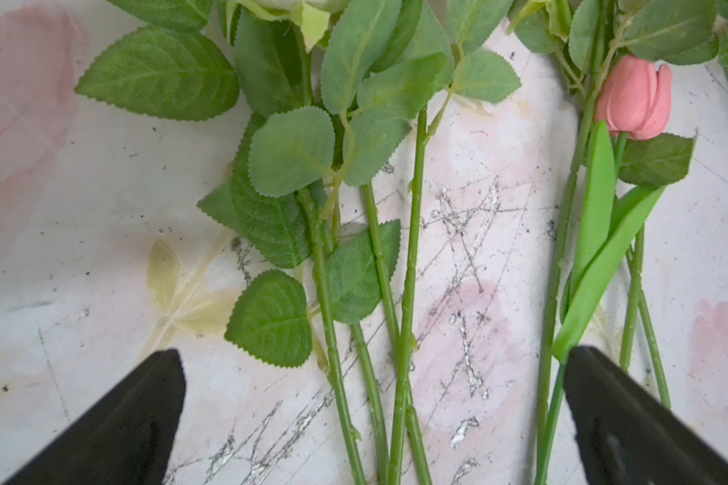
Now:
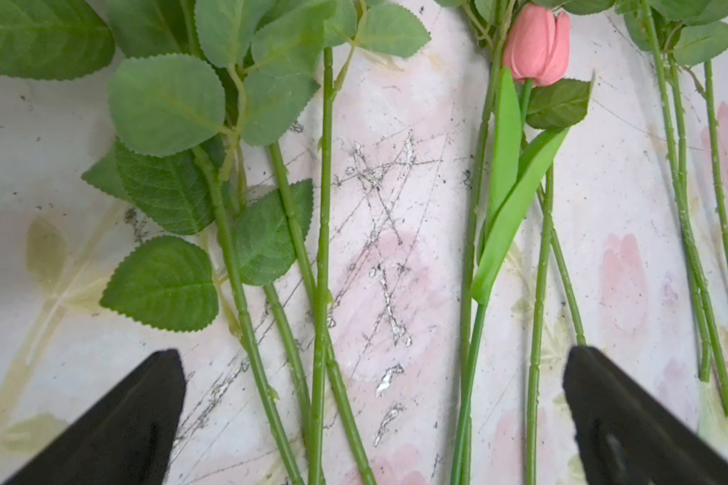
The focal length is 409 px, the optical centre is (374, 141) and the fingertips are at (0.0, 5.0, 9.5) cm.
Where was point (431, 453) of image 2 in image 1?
out of view
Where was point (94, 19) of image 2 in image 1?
[224, 64]
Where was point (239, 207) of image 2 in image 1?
[333, 244]
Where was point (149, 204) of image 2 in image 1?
[258, 237]
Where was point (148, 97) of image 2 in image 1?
[279, 146]
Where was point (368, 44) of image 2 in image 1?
[462, 90]
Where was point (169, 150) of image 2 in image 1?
[284, 191]
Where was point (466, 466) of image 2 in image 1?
out of view
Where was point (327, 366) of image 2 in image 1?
[406, 412]
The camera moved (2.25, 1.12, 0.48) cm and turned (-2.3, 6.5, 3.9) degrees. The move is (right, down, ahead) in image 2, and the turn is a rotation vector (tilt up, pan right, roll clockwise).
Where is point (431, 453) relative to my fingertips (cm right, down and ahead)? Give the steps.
Match in image 1: out of view, so can't triangulate
Depth by eye ≈ 21.5 cm
Right of the camera ≈ 3.0 cm
Down from the camera ≈ 15.4 cm
Offset = (right, down, depth) - fingertips = (3.0, 15.4, 21.5) - (0.0, 5.0, 9.5) = (3.0, 10.4, 12.0) cm
Between the fingers? no
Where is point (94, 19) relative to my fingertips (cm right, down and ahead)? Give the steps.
Match in image 1: (224, 64)
Lens distortion: small
Corrected for the turn = (224, 64) rotated by (2.3, -6.5, -3.9) degrees = (161, 55)
Disparity in x = 161 - 94 = 67 px
Pixels from centre = 161 - 374 = -213 px
Depth = (focal length · move right - pixels from centre · move ahead) / disparity = (409 · 2.25 - (-213) · 0.48) / 67 = (920.25 - (-102.24)) / 67 = 1022.49 / 67 = 15.3 cm
Right of the camera ≈ -10.5 cm
Down from the camera ≈ -4.2 cm
Offset = (right, down, depth) - fingertips = (-10.5, -4.2, 15.3) - (0.0, 5.0, 9.5) = (-10.5, -9.2, 5.8) cm
Between the fingers? no
